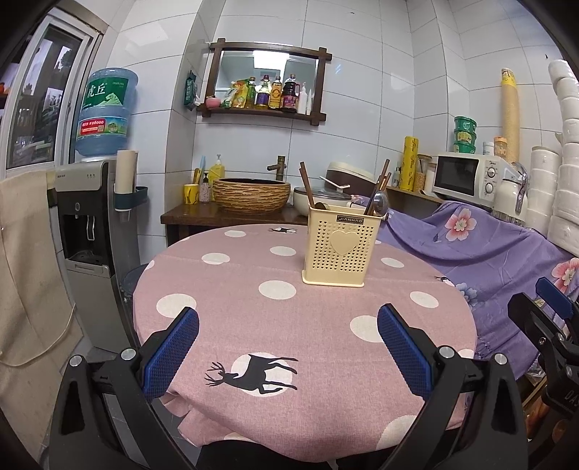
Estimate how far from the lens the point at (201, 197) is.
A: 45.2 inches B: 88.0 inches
A
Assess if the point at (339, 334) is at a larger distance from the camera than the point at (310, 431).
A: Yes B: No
A
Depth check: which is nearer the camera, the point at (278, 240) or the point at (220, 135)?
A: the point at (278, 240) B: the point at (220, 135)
A
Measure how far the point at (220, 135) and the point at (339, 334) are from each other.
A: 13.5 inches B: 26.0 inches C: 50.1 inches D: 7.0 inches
C
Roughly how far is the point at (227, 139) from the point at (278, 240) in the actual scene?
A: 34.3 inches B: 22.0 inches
A
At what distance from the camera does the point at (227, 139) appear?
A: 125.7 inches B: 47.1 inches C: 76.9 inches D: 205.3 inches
B
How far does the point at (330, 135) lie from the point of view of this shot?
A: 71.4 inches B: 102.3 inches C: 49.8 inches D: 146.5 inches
C
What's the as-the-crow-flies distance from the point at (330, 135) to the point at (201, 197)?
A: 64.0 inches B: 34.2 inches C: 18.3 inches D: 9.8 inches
B
